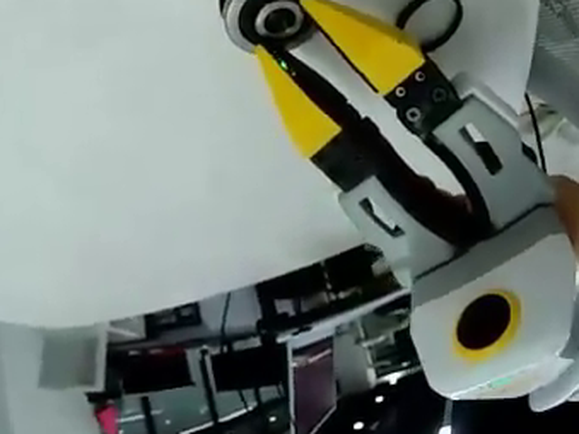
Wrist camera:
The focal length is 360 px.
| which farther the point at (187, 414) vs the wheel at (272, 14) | point at (187, 414) |
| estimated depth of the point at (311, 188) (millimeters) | 328 |
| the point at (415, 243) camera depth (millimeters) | 144 |
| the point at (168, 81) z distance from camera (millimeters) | 162 |
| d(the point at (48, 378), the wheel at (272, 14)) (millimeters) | 1969 |
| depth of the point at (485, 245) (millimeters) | 123 |
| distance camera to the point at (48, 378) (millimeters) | 1398 |
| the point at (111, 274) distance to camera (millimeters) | 441 |
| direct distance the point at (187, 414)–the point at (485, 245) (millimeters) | 3960 |
